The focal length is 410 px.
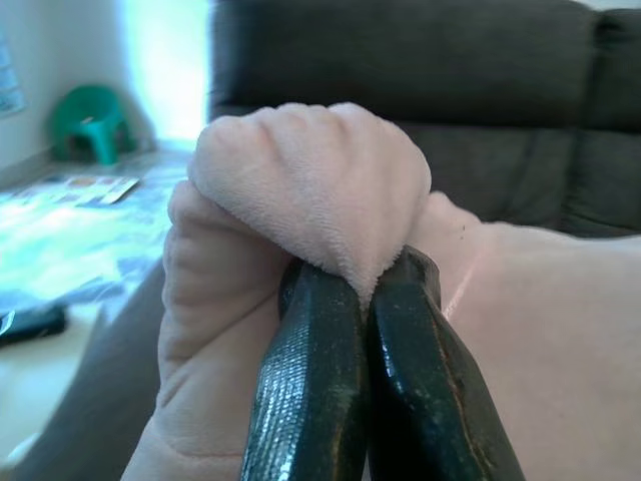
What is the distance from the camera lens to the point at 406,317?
0.064 m

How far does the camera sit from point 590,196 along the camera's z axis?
79.9 centimetres

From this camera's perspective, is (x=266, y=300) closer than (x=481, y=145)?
Yes

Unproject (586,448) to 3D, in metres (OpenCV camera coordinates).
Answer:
(0.059, 0.048, 0.090)

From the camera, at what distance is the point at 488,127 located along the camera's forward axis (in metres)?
0.767

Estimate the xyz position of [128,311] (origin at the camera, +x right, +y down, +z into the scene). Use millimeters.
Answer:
(-213, 83, 440)

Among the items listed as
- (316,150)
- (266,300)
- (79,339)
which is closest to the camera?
(316,150)

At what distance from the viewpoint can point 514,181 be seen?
77.4 centimetres

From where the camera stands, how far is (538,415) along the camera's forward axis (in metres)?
0.095

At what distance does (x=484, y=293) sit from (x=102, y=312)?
33.98 inches

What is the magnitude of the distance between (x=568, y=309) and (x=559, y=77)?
798 millimetres

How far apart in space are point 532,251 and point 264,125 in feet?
0.305

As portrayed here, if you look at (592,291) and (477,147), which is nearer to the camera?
(592,291)

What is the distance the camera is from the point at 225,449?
101 mm

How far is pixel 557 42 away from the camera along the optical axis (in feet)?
2.406

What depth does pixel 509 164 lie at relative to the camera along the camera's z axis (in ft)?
2.529

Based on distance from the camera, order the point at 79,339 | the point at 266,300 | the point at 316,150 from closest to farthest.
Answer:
the point at 316,150 → the point at 266,300 → the point at 79,339

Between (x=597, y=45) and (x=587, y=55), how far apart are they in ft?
0.120

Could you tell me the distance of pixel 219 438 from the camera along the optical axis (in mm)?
103

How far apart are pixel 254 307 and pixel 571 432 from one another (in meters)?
0.082

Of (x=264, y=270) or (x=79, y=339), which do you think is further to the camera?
(x=79, y=339)

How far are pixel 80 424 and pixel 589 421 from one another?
0.339 m

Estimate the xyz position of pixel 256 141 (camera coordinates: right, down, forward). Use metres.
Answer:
(-0.015, -0.022, 0.093)
